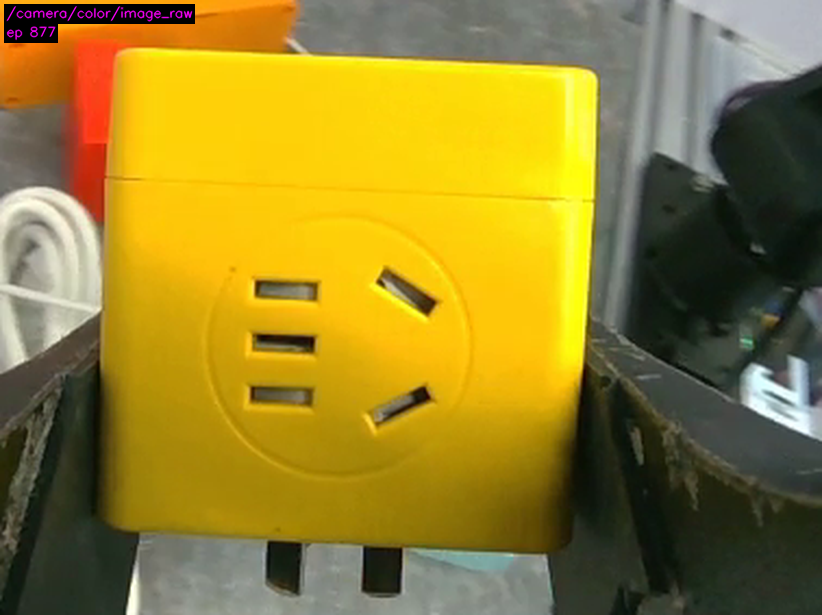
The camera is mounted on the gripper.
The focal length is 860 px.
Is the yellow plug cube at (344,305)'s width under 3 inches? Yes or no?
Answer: Yes
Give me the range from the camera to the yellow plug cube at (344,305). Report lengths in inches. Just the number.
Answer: 4
